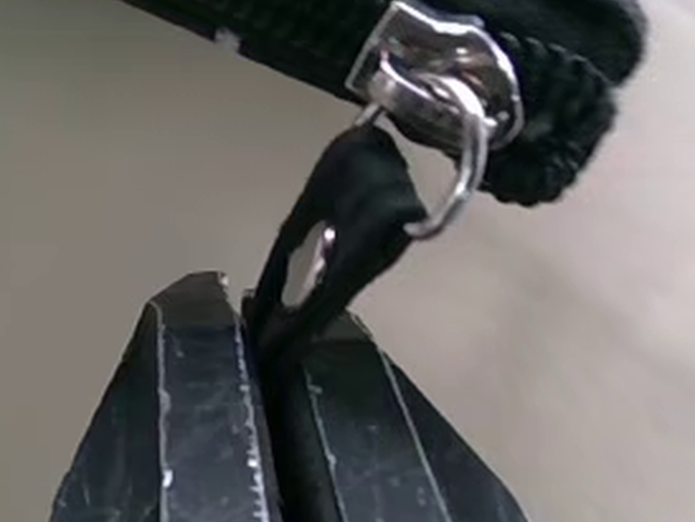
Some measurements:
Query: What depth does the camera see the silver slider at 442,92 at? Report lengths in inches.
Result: 3.2 inches, roughly.
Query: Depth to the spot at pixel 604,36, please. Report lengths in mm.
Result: About 89 millimetres.
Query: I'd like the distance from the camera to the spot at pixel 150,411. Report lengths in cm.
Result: I'd say 6.9 centimetres.
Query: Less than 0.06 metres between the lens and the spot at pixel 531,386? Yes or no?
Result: No.
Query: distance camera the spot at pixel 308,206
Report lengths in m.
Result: It's about 0.081 metres away.
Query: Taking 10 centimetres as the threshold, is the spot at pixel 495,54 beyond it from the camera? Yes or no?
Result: No.
